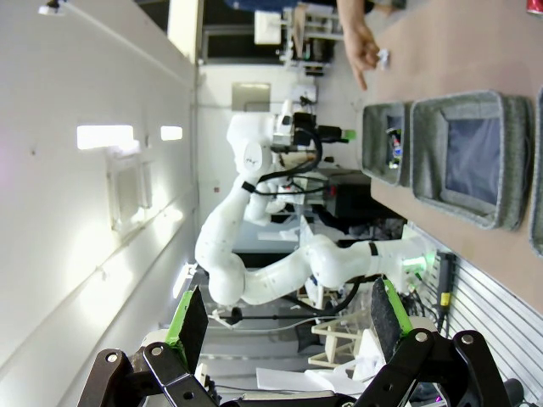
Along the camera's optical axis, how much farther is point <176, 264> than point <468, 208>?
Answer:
about 4.2 meters
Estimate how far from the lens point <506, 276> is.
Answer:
about 0.4 meters
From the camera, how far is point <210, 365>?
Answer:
about 3.3 meters
